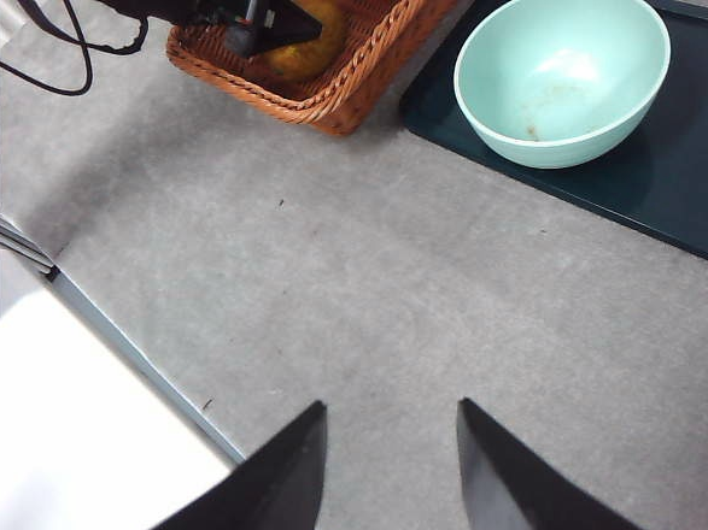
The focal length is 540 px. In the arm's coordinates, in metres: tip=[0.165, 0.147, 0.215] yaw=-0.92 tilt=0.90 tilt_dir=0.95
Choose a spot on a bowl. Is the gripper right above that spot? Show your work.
Bowl: at (561, 72)
Spot straight below the gripper: (517, 506)
Error right in the image ≈ 0.059 m
Error up in the image ≈ 0.273 m
Image right, in the arm's axes = (cos(yaw), sin(yaw)) = (cos(-0.92), sin(-0.92)) = (0.606, -0.796)
Image up, in the arm's axes = (-sin(yaw), cos(yaw)) = (0.796, 0.606)
Move = error right × image right + error up × image up = 0.059 × (0.606, -0.796) + 0.273 × (0.796, 0.606) = (0.253, 0.118) m
Goal = tip + move = (0.165, 0.147) + (0.253, 0.118) = (0.418, 0.265) m
Length of the move = √(0.253² + 0.118²) = 0.279 m
Lined up (within 0.02 m)? 0.279 ≥ 0.02, so no
